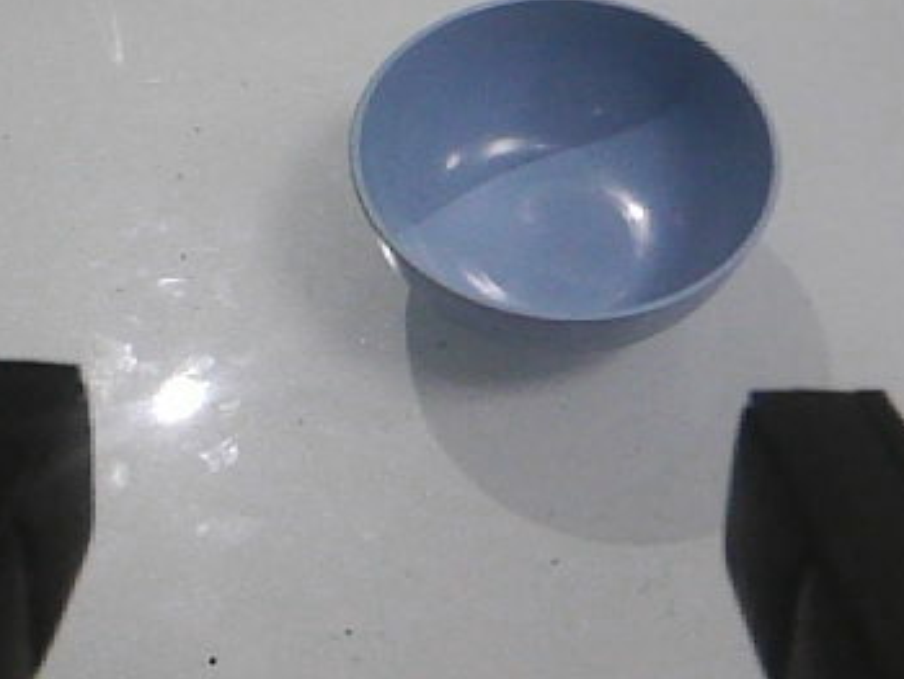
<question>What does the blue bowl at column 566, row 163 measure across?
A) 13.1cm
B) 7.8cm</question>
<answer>A</answer>
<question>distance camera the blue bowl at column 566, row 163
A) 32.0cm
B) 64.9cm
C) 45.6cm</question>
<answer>C</answer>
